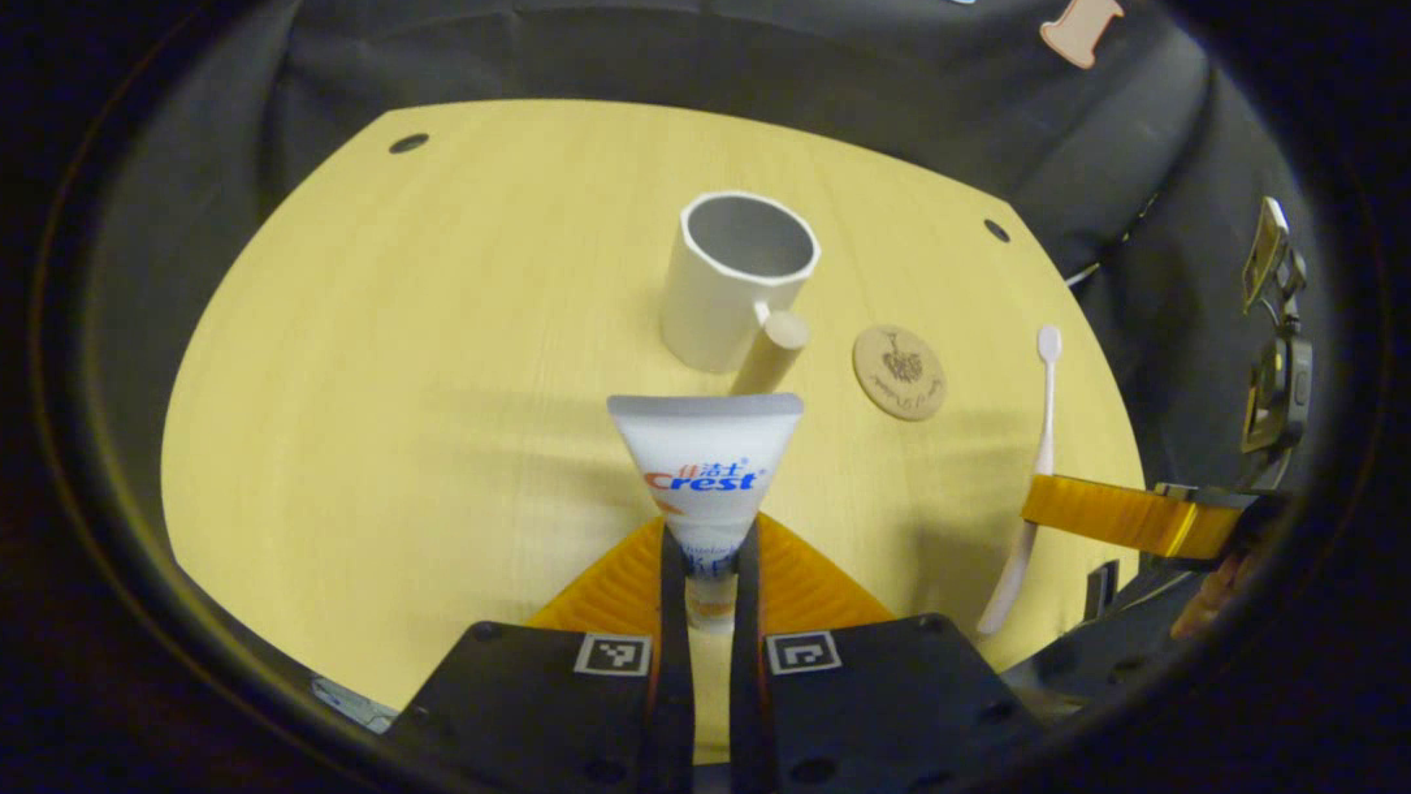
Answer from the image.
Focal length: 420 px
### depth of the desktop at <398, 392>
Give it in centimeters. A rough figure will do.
22

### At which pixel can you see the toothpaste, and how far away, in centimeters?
<706, 470>, 9 cm

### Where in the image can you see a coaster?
<900, 371>

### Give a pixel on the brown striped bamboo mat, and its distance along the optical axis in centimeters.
not in view

